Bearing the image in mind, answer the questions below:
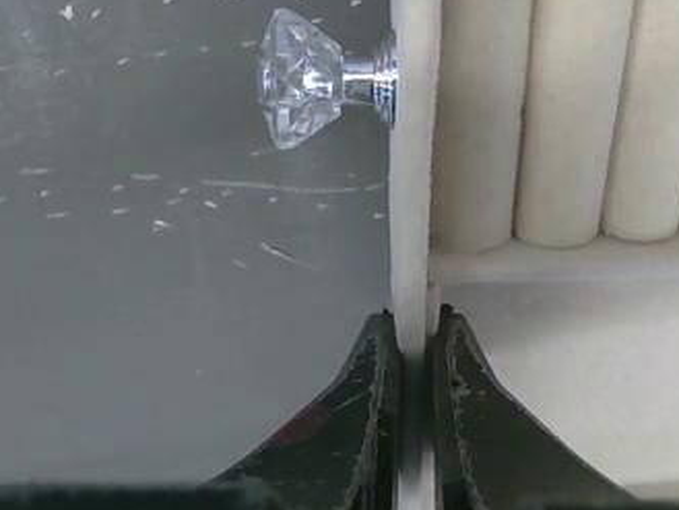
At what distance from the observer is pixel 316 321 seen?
237 mm

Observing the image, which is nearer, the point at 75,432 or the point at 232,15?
the point at 232,15

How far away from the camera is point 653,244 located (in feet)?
0.532

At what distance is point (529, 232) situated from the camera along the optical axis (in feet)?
0.525

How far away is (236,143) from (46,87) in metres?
0.045

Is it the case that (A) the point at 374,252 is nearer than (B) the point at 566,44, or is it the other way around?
(B) the point at 566,44

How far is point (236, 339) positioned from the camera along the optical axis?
0.783 ft

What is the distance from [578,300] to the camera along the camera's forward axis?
18.2 centimetres

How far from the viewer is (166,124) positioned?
204 mm

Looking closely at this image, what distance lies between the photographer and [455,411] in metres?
0.097

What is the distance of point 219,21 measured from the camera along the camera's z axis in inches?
7.54

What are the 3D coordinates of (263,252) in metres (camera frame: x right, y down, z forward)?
(-0.020, -0.001, 0.225)

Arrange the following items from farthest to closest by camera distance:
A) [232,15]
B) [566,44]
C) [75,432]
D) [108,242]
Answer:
[75,432] > [108,242] > [232,15] > [566,44]

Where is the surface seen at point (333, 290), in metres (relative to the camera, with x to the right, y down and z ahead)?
(-0.001, 0.010, 0.233)

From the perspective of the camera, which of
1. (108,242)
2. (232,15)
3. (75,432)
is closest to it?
(232,15)

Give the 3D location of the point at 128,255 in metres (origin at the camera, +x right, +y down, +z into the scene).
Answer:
(-0.055, 0.000, 0.222)

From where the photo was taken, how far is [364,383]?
0.360ft

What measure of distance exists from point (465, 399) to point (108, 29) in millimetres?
132

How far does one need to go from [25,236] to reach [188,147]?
48 mm

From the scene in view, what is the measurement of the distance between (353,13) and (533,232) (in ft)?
0.235

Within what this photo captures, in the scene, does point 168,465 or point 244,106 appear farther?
point 168,465

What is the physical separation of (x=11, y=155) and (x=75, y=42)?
0.111 feet
